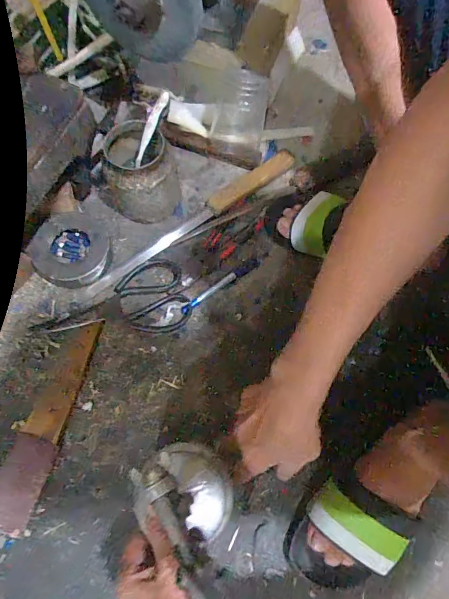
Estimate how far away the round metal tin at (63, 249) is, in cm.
56.3
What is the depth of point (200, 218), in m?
0.593
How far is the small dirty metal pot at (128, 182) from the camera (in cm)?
56.3
